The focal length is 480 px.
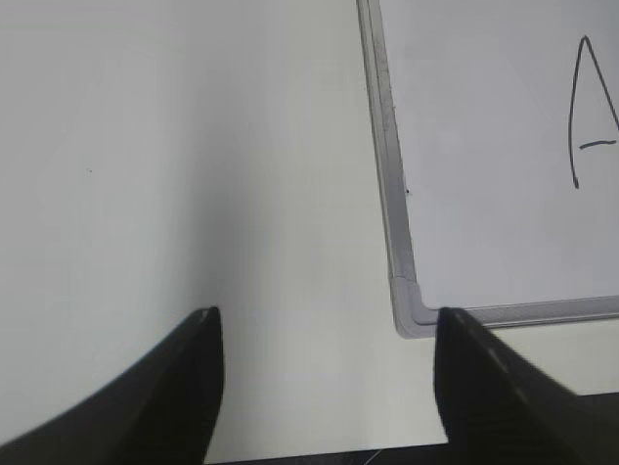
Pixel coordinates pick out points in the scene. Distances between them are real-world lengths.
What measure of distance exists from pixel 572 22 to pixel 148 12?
397 millimetres

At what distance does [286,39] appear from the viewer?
1.471ft

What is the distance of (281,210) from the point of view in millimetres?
415

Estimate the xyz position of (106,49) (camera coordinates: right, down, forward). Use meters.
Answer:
(-0.192, -0.173, 0.453)

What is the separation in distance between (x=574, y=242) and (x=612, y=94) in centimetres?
14.1

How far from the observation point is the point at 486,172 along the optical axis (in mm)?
413

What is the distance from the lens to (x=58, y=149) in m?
0.43

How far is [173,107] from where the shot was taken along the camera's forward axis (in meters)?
0.44

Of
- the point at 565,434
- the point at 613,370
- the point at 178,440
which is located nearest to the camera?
the point at 565,434

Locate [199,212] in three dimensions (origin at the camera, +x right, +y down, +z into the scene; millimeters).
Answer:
(-95, -17, 417)

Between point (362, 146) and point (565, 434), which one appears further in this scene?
point (362, 146)

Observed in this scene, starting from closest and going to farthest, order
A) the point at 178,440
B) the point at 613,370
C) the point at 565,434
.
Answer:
the point at 565,434, the point at 178,440, the point at 613,370

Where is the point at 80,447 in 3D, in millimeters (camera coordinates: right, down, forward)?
(-31, 29, 66)

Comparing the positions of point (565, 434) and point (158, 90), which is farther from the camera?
point (158, 90)

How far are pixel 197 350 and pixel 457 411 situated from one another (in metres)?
0.06

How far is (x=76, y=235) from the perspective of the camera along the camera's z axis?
416mm

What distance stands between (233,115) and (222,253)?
12.7cm

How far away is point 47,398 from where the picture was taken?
1.274 feet

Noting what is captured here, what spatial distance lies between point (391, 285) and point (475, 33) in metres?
0.25

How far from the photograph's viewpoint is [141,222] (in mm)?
417

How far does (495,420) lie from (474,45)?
0.42m

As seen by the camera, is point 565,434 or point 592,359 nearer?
point 565,434

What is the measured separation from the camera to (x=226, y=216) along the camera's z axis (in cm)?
41.6
